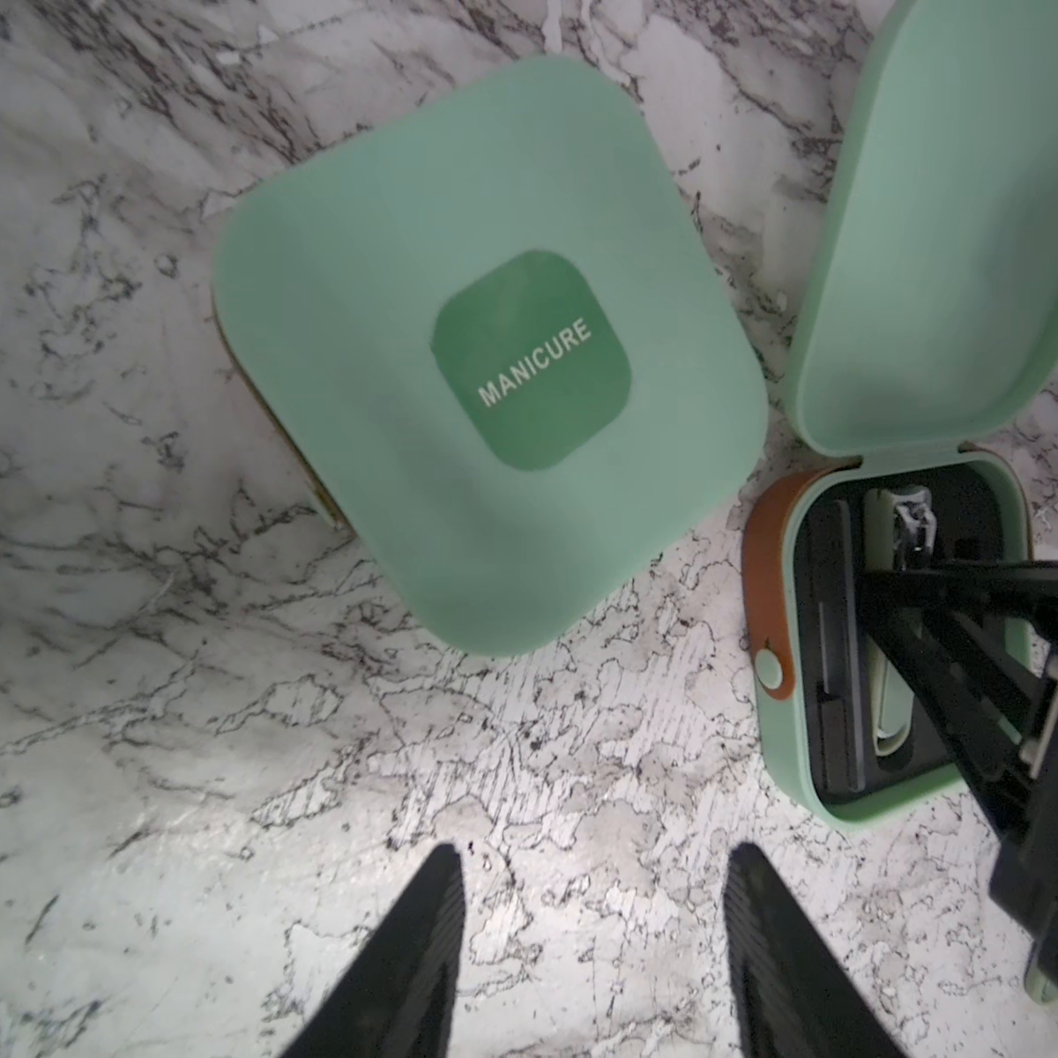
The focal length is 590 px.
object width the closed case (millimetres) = 101
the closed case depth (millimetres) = 127
